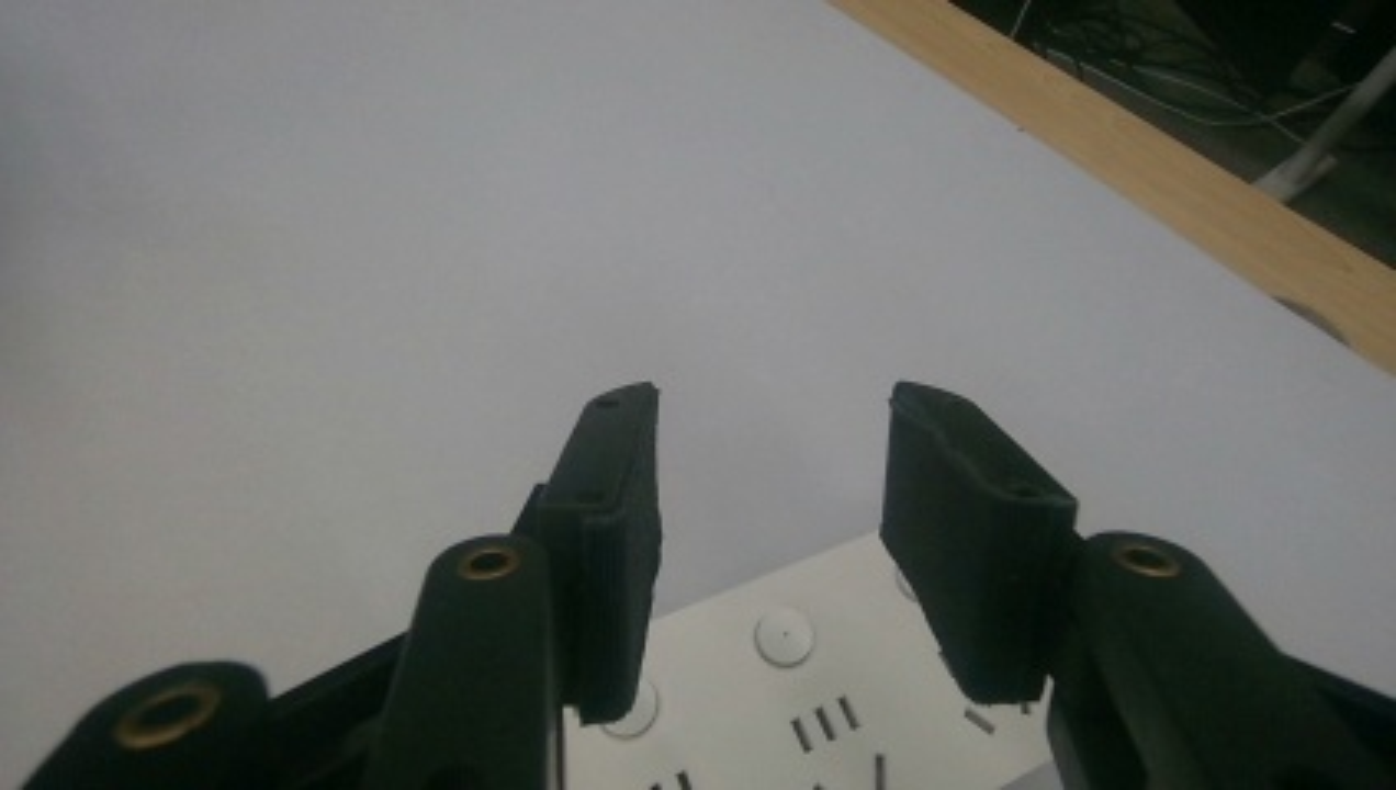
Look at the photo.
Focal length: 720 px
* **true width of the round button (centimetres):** 1.5
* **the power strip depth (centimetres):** 17.5
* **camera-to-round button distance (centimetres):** 17.9
